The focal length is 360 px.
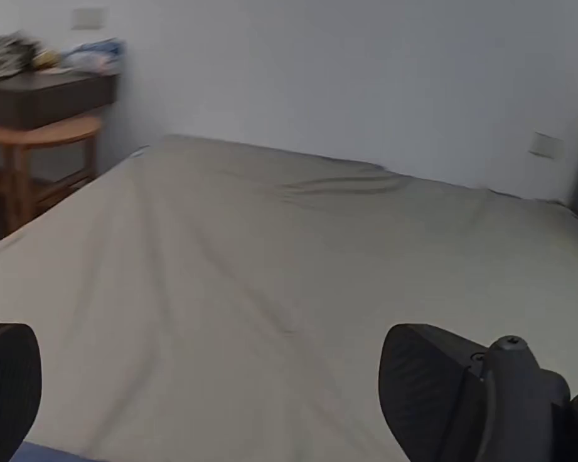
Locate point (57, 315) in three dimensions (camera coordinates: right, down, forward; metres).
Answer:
(-0.371, 0.158, 0.504)

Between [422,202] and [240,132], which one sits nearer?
[422,202]

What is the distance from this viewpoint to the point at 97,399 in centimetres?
40.9

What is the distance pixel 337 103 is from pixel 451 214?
0.623 metres

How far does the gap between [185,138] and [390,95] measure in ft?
2.884

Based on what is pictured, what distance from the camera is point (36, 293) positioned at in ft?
1.721

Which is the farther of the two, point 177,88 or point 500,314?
point 177,88

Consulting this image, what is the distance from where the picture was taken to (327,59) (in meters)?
1.305

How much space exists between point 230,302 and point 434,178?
119.8cm

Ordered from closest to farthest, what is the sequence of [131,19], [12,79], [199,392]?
[199,392] → [12,79] → [131,19]

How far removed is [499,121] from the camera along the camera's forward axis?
4.523 ft

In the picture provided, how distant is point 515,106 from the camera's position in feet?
4.398

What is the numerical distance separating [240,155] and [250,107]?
9.01 inches

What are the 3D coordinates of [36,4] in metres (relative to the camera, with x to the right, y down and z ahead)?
(-1.205, -1.086, 1.179)

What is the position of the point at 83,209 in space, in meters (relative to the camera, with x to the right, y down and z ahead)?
(-0.514, -0.041, 0.798)

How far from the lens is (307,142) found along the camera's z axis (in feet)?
4.829

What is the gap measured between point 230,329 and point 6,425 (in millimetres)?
540

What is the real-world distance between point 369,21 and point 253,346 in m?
1.245

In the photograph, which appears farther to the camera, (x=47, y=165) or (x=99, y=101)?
(x=47, y=165)

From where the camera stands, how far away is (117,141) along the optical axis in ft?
4.974

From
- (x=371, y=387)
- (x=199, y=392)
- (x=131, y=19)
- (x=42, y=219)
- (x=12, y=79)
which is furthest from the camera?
(x=131, y=19)

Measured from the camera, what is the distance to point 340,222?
39.80 inches

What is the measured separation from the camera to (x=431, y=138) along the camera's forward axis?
1.434 meters
